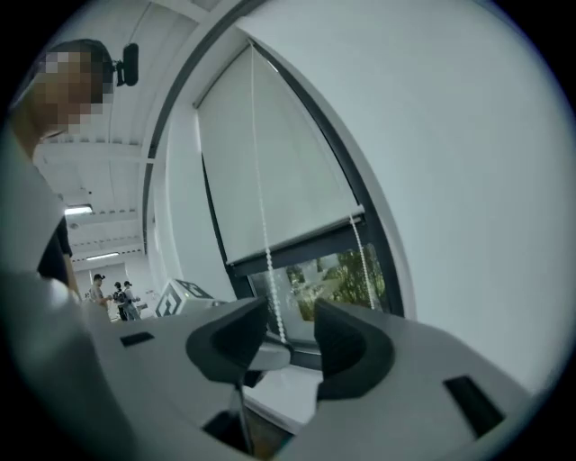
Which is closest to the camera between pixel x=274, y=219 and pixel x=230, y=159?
Closer: pixel x=274, y=219
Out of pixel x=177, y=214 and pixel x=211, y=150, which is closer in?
Going with pixel x=177, y=214.
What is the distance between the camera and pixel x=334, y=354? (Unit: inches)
Roughly 2.4 inches from the viewpoint.
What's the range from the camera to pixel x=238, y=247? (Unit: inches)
25.8 inches or so.
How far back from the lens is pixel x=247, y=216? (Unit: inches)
The camera is 23.3 inches from pixel x=247, y=216.
